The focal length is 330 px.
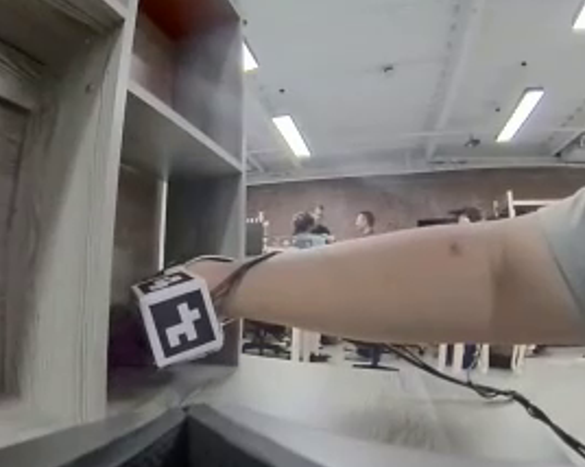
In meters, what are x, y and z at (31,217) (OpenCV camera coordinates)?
(-0.218, -0.016, 0.218)

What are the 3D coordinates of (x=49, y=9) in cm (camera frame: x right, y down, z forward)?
(-17.6, -18.7, 18.2)

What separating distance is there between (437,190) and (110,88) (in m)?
5.448

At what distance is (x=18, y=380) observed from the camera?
195 millimetres

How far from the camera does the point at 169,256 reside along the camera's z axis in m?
0.476

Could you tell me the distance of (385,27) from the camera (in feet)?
9.427

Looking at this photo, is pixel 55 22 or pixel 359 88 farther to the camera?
pixel 359 88

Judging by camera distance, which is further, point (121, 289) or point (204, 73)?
point (204, 73)

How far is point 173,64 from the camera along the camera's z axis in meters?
0.506

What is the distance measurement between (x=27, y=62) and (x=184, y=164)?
0.757ft

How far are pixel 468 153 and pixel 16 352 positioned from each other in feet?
18.901

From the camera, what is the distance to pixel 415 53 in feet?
10.667

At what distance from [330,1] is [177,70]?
2656 millimetres

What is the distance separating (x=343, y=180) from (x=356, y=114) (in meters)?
1.280

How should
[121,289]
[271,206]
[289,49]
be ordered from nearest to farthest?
[121,289] < [289,49] < [271,206]

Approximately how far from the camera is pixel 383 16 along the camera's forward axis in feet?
9.002

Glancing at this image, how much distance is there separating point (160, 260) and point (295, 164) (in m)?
4.937

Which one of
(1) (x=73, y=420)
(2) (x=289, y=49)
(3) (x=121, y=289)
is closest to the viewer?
(1) (x=73, y=420)

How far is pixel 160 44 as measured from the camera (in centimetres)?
47.0

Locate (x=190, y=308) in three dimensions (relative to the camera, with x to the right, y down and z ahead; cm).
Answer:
(-8.7, 6.7, 27.6)

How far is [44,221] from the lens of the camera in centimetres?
21.3

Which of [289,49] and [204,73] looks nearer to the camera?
[204,73]

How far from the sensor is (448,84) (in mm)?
3729
